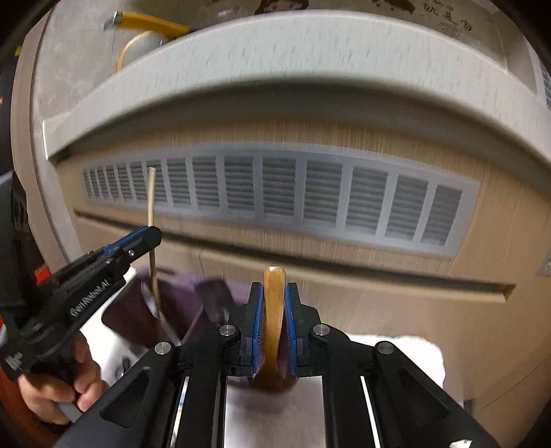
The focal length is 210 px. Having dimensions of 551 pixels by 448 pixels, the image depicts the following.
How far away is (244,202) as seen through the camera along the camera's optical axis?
0.649ft

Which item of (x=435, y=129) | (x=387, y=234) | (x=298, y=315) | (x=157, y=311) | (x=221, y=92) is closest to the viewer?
(x=298, y=315)

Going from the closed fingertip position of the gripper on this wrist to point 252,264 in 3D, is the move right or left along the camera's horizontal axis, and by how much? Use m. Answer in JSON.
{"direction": "left", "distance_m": 0.028}

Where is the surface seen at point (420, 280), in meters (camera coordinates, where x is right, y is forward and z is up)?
(0.162, 0.194, -0.053)

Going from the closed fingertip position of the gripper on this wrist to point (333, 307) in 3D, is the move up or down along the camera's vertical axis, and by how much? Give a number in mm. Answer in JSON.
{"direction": "down", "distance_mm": 51}

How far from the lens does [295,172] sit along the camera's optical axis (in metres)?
0.17

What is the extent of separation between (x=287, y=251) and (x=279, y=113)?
130mm

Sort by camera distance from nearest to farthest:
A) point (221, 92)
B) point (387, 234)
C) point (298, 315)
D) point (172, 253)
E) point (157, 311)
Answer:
point (298, 315)
point (221, 92)
point (387, 234)
point (157, 311)
point (172, 253)

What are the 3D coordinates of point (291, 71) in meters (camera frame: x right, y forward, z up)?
(0.010, 0.110, 0.107)

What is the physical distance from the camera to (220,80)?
0.407 ft

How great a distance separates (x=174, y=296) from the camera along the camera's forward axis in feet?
0.65

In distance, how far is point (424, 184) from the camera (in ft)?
0.46

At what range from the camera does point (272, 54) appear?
10.6cm

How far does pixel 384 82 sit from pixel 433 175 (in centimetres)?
8.4

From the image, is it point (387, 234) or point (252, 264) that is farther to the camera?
point (252, 264)

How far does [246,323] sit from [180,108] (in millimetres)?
198

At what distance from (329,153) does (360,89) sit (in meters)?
0.06

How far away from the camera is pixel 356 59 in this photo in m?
0.09

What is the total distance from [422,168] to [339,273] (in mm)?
137

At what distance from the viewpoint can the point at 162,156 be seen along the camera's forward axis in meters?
0.20

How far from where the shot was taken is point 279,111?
0.15 meters

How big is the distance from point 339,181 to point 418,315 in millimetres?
193

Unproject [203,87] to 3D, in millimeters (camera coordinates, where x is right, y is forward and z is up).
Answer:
(-58, 131, 116)

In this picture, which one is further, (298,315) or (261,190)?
(261,190)

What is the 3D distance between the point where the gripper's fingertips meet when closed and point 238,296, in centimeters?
6.4

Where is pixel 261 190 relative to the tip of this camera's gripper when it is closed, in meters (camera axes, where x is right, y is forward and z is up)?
(-0.013, 0.057, 0.075)

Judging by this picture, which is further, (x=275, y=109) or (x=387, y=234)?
(x=387, y=234)
